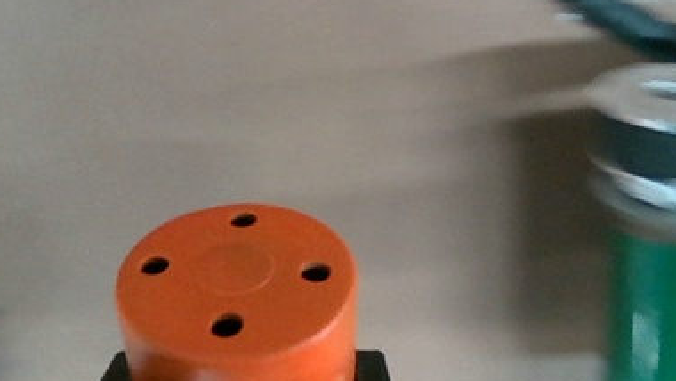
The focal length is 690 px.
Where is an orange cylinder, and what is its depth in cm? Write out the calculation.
Position in the image: (235, 292)
Edges: (132, 375), (353, 375)
Size in pixels = 353 - 132 = 221 px
Actual size ≈ 4.1 cm
Distance from the camera = focal length * actual size / size in pixels = 690 * 4.1 / 221 = 12.8 cm
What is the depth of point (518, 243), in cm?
21.9
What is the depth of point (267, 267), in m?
0.13
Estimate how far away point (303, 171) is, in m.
0.21
